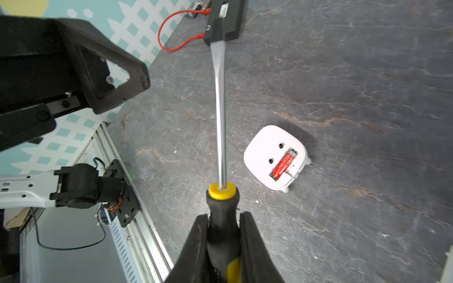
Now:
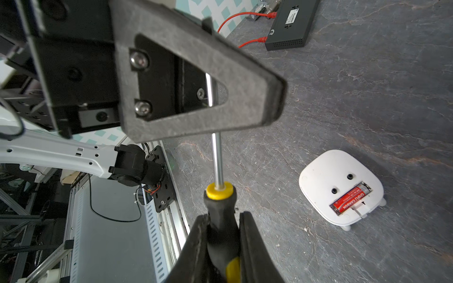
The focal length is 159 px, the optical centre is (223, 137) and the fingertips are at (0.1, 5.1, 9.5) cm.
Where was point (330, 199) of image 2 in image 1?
[269, 169]
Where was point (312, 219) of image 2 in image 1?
[261, 191]
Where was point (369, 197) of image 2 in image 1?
[296, 159]
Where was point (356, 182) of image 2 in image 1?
[286, 149]
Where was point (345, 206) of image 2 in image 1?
[280, 172]
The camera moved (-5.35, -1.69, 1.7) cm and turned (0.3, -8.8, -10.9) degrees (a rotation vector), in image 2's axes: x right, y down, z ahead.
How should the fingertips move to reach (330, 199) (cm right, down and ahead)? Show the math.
In image 1: (269, 169)
Lens distortion: small
With the camera's turn undone = (269, 169) rotated by (-0.3, 8.8, 10.9) degrees = (289, 183)
Disparity in x = 289 − 330 = -41 px
Pixels from centre = 289 − 223 = 66 px
Depth = (focal length × move right − pixels from centre × move ahead) ÷ disparity = (159 × (-5.35) − 66 × 1.7) ÷ (-41) = (-850.65 − 112.2) ÷ (-41) = -962.85 ÷ (-41) = 23.5 cm
Right of the camera ≈ 16.0 cm
Down from the camera ≈ 8.7 cm
Offset = (right, down, depth) − fingertips = (16.0, 8.7, 23.5) − (0.1, 5.1, 9.5) = (15.9, 3.6, 14.0) cm
Between the fingers? no
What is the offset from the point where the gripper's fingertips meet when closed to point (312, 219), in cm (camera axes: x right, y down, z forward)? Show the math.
In image 1: (261, 191)
Lens distortion: small
With the camera's turn undone = (261, 191) rotated by (-0.3, 8.8, 10.9) degrees = (276, 203)
Disparity in x = 276 − 312 = -36 px
Pixels from centre = 276 − 223 = 53 px
Depth = (focal length × move right − pixels from centre × move ahead) ÷ disparity = (159 × (-5.35) − 53 × 1.7) ÷ (-36) = (-850.65 − 90.1) ÷ (-36) = -940.75 ÷ (-36) = 26.1 cm
Right of the camera ≈ 14.7 cm
Down from the camera ≈ 12.7 cm
Offset = (right, down, depth) − fingertips = (14.7, 12.7, 26.1) − (0.1, 5.1, 9.5) = (14.6, 7.6, 16.6) cm
Between the fingers? no
